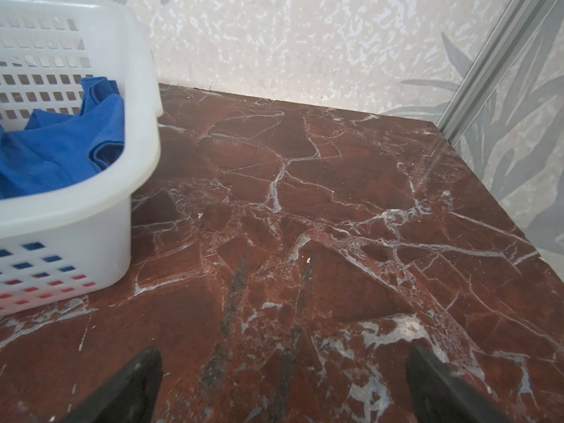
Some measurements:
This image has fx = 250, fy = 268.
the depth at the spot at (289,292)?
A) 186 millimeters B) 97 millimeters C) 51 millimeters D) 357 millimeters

A)

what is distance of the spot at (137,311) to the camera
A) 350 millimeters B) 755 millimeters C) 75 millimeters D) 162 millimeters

D)

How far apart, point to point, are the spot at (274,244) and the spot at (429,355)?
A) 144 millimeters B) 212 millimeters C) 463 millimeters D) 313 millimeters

A)

